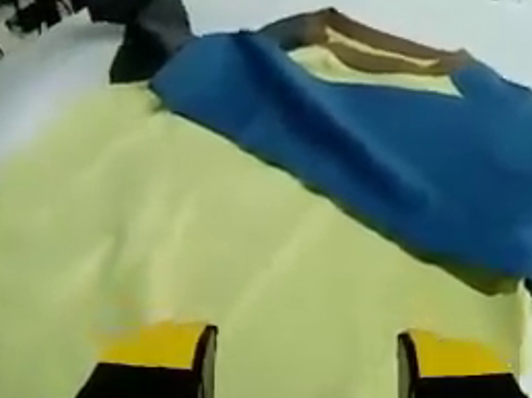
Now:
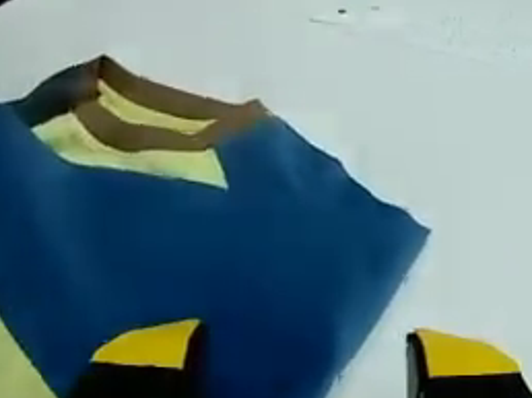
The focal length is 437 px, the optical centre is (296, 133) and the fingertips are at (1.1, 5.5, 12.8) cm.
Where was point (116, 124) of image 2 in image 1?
[360, 55]
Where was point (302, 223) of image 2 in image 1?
[522, 122]
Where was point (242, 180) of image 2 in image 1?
[473, 96]
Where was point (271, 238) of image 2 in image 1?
[505, 129]
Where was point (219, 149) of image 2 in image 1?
[452, 76]
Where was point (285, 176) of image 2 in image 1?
[502, 96]
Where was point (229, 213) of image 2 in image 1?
[471, 116]
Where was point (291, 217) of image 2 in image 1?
[514, 119]
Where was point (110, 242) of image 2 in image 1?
[392, 129]
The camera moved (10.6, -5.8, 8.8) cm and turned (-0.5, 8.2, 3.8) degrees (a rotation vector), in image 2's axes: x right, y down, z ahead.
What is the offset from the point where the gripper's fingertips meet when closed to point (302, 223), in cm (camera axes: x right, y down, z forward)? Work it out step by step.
Same point in image 1: (522, 122)
Lens distortion: too large to triangulate
Depth ≈ 18.9 cm
Right of the camera = (x - centre x) * depth / focal length = (302 - 296) * 18.9 / 437 = 0.3 cm
Down from the camera = (y - centre y) * depth / focal length = (223 - 133) * 18.9 / 437 = 3.9 cm
From the fingertips = (right, down, depth) - fingertips = (0.3, 3.9, 18.9) - (1.1, 5.5, 12.8) = (-0.8, -1.6, 6.1) cm
Between the fingers? no
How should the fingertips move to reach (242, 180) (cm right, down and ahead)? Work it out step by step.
Same point in image 1: (473, 96)
Lens distortion: too large to triangulate
Depth ≈ 21.1 cm
Right of the camera = (x - centre x) * depth / focal length = (242 - 296) * 21.1 / 437 = -2.6 cm
Down from the camera = (y - centre y) * depth / focal length = (180 - 133) * 21.1 / 437 = 2.3 cm
From the fingertips = (right, down, depth) - fingertips = (-2.6, 2.3, 21.1) - (1.1, 5.5, 12.8) = (-3.7, -3.2, 8.3) cm
Between the fingers? no
